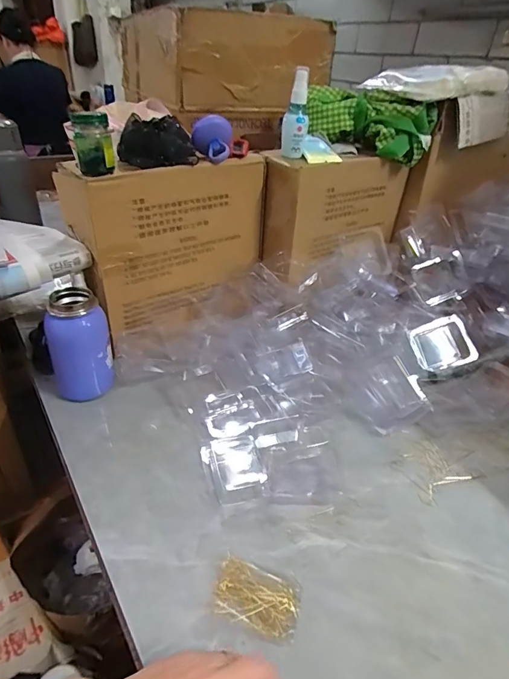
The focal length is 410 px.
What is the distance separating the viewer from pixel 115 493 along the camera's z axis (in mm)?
450

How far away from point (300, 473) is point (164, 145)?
46.3 cm

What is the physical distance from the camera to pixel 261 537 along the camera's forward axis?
420 mm

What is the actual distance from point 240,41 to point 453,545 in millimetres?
836

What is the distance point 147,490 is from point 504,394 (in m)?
0.518

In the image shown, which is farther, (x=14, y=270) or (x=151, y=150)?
(x=151, y=150)

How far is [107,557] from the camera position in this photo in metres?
0.392

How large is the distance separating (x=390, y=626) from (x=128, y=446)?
328 millimetres

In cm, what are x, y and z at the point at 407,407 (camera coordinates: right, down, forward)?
(20.7, 9.2, 56.8)

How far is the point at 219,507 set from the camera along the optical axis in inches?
17.60

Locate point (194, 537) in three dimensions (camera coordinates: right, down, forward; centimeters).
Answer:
(-6.0, 19.7, 41.5)

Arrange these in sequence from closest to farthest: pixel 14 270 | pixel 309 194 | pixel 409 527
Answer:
pixel 409 527 < pixel 14 270 < pixel 309 194

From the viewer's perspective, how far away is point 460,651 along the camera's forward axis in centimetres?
35.3

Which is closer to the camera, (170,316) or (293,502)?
(293,502)

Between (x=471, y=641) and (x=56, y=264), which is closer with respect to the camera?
(x=471, y=641)

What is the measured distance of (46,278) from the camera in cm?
53.9

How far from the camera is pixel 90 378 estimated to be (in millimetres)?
546

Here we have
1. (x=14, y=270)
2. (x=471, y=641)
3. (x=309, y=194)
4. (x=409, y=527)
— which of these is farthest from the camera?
(x=309, y=194)

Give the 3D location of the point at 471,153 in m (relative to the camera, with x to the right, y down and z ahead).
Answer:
(0.396, -0.340, 0.759)

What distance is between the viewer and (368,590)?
0.387m

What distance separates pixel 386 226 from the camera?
80.5cm

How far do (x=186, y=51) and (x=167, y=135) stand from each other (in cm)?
27.5

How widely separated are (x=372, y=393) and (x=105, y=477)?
358 millimetres
